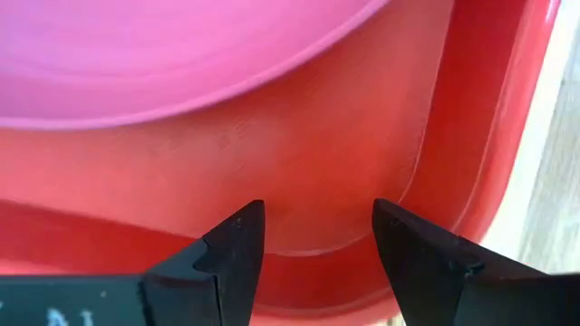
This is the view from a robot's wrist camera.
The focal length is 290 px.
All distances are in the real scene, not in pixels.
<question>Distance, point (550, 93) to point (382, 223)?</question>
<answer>0.076 m</answer>
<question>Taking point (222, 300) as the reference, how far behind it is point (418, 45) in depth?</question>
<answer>0.035 m</answer>
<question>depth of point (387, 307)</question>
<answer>0.100 m</answer>
